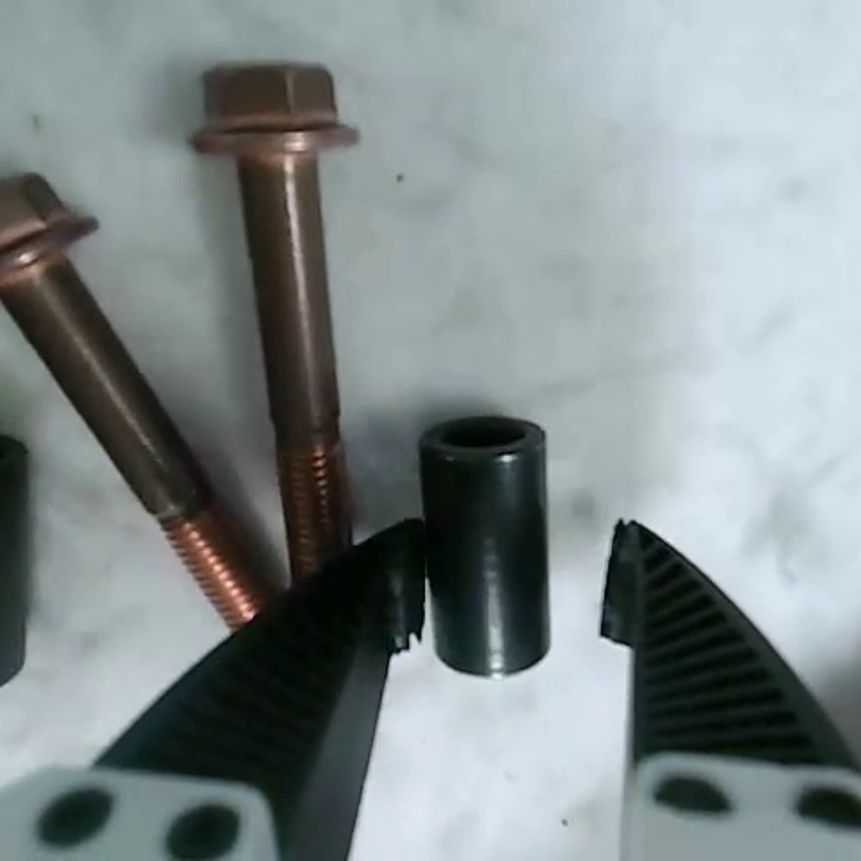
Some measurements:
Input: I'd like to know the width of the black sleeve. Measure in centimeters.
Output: 1.7
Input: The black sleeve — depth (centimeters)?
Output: 11.0
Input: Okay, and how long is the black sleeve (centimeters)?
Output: 3.7
